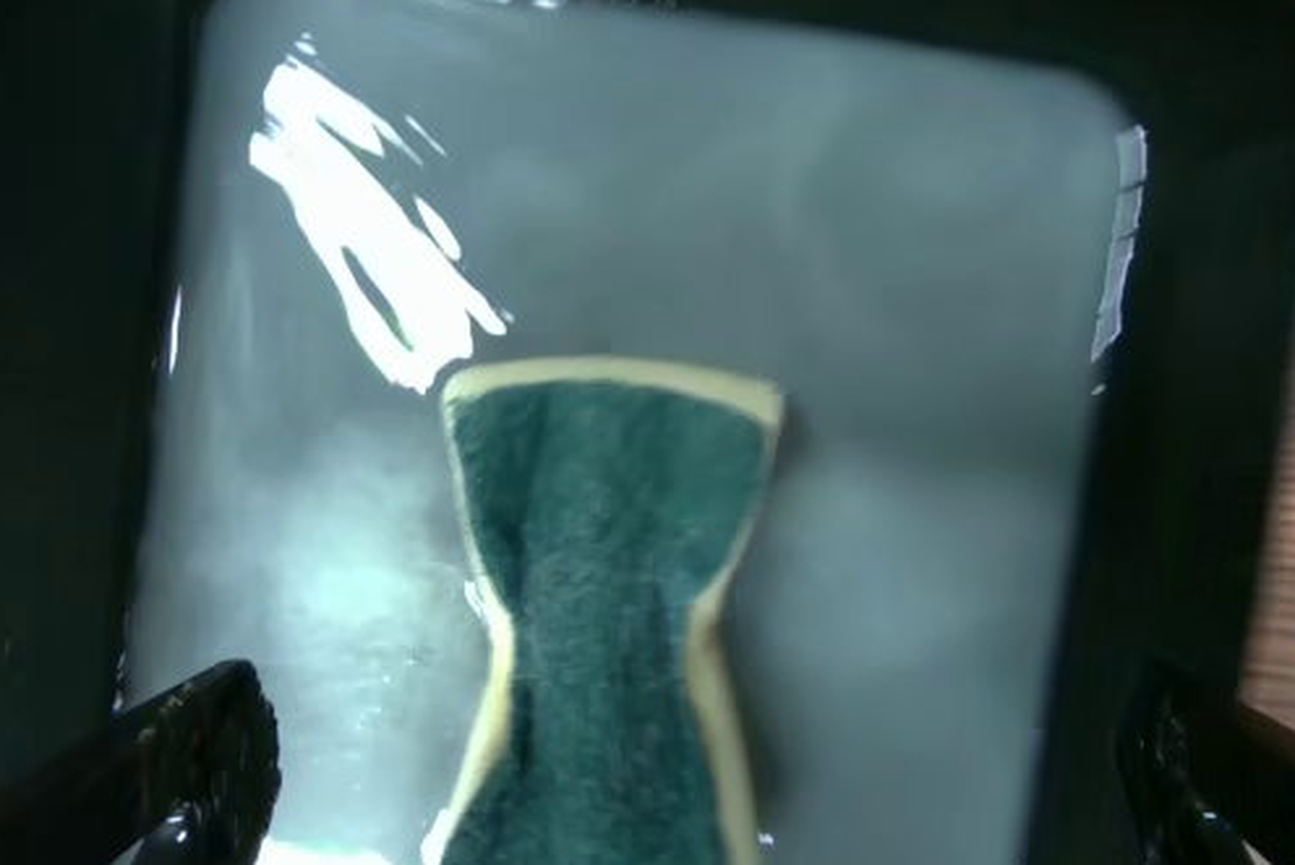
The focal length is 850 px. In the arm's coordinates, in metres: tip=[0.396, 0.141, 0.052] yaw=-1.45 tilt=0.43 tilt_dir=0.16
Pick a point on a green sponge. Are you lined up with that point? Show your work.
Green sponge: pixel (609, 448)
Spot straight below the gripper: (693, 627)
Error right in the picture ≈ -0.013 m
Error up in the picture ≈ 0.028 m
Picture right, in the arm's axes = (cos(yaw), sin(yaw)) = (cos(-1.45), sin(-1.45)) = (0.121, -0.993)
Picture up, in the arm's axes = (-sin(yaw), cos(yaw)) = (0.993, 0.121)
Move = error right · picture right + error up · picture up = -0.013 · (0.121, -0.993) + 0.028 · (0.993, 0.121) = (0.026, 0.016) m
Goal = tip + move = (0.396, 0.141) + (0.026, 0.016) = (0.422, 0.157) m
Distance to move = √(0.026² + 0.016²) = 0.031 m
Lined up (within 0.02 m)? 0.031 ≥ 0.02, so no
